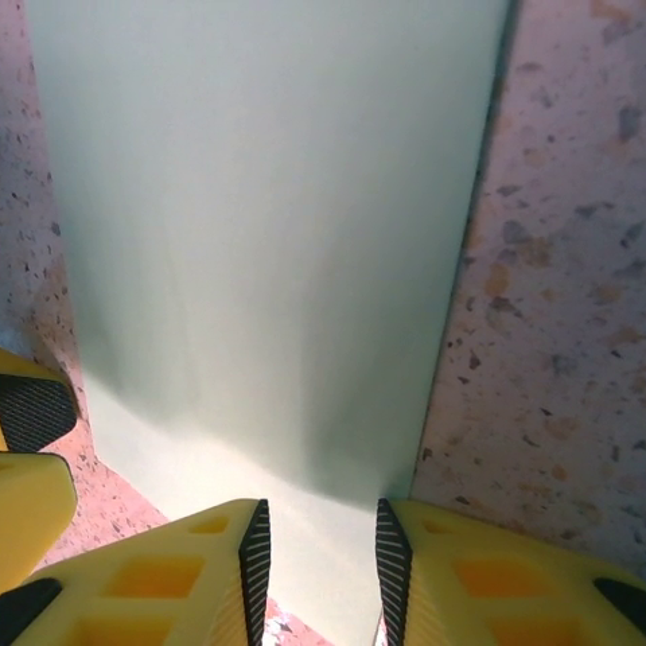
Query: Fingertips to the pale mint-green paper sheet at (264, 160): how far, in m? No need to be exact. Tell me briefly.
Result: The distance from the fingertips to the pale mint-green paper sheet at (264, 160) is 0.06 m.
